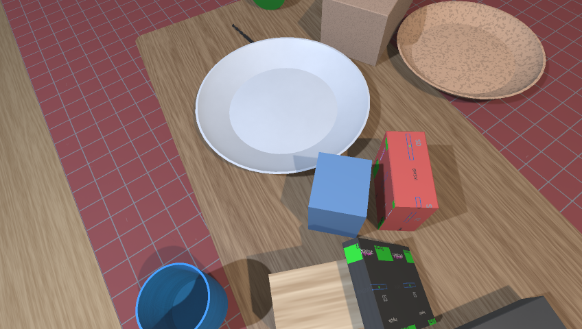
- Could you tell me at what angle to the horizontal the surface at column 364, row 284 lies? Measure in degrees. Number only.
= 38
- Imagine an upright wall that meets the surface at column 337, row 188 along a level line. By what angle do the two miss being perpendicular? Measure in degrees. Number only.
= 0
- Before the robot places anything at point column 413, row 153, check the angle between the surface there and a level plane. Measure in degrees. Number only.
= 0
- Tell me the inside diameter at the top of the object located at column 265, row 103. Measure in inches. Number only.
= 8
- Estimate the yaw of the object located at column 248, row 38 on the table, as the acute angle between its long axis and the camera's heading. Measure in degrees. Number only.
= 34
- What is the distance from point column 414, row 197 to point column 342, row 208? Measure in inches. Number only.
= 2
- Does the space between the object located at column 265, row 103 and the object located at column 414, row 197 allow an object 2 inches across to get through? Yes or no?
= no
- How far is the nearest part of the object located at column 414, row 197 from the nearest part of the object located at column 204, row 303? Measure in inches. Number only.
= 6
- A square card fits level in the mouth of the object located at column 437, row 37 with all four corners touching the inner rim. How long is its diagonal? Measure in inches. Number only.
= 7
